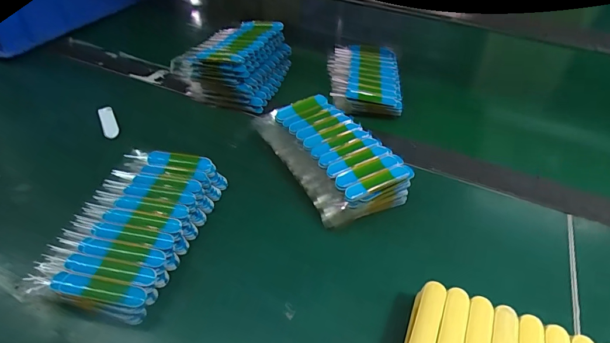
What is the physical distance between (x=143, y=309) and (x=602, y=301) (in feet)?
1.133

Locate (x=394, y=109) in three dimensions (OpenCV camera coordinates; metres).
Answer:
(0.109, -0.076, 0.464)

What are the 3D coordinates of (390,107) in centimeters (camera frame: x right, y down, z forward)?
(10.4, -7.9, 46.2)

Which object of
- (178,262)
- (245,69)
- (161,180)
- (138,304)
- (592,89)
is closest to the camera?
(138,304)

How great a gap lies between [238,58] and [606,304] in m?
0.420

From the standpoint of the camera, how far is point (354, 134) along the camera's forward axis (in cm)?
37.7

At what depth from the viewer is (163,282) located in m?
0.293

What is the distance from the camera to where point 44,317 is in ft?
0.908

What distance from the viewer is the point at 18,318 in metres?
0.276

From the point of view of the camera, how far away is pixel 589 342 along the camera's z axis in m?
0.236

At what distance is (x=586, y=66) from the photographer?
4.611ft

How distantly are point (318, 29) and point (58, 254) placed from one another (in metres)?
0.693

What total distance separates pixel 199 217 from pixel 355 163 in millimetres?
148

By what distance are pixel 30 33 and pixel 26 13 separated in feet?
0.086

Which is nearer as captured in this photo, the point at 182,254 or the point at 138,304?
the point at 138,304

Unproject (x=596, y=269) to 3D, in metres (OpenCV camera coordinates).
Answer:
(0.242, 0.081, 0.314)

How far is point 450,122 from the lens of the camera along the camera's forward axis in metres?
1.303

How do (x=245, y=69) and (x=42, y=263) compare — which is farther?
(x=245, y=69)

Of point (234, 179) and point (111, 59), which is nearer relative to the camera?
point (234, 179)

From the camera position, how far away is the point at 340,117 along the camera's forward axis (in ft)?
1.326

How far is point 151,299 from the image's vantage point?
281 millimetres

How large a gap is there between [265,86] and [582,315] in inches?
15.47

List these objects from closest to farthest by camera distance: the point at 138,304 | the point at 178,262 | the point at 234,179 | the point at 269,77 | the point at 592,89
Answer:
the point at 138,304 → the point at 178,262 → the point at 234,179 → the point at 269,77 → the point at 592,89
